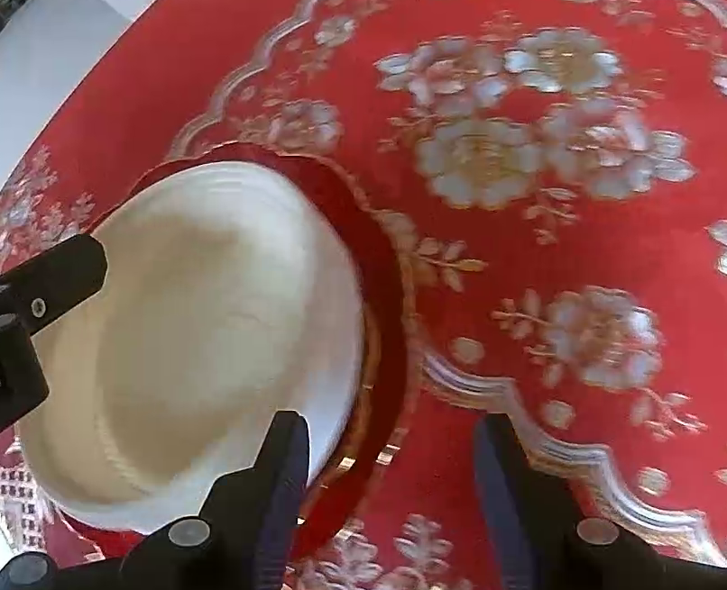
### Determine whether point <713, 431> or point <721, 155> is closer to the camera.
Point <713, 431>

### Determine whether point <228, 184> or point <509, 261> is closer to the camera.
Point <228, 184>

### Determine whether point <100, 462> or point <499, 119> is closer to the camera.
Point <100, 462>

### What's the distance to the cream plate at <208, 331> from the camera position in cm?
21.4 centimeters

